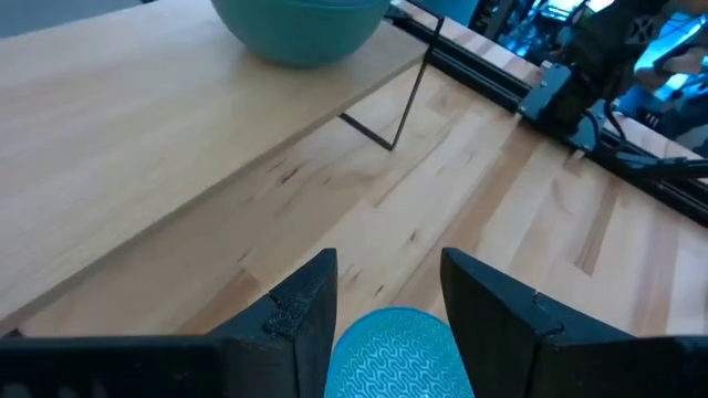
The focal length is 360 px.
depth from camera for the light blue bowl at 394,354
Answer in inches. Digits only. 11.6
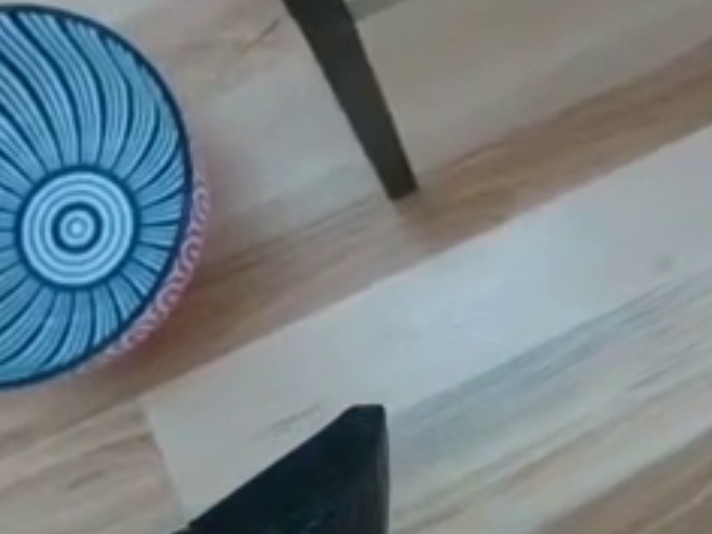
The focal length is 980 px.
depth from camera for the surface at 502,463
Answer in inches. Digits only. 13.0
